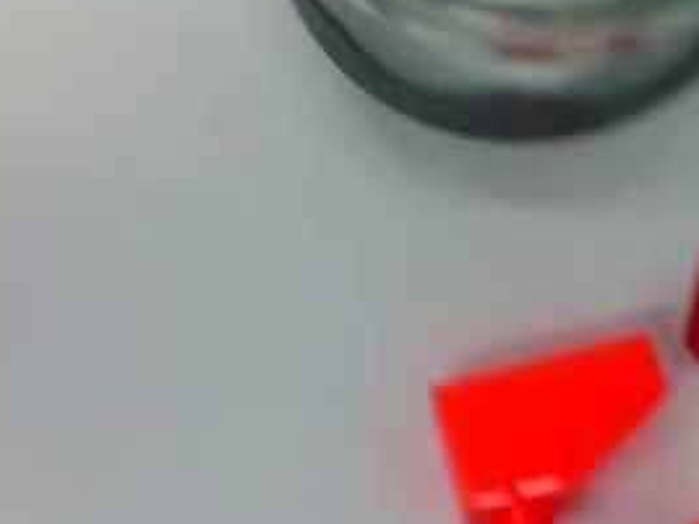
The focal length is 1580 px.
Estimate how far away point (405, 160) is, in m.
0.237
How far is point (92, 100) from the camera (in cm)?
23.8
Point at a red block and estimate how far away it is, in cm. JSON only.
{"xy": [530, 428], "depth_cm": 21.7}
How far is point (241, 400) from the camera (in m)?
0.226
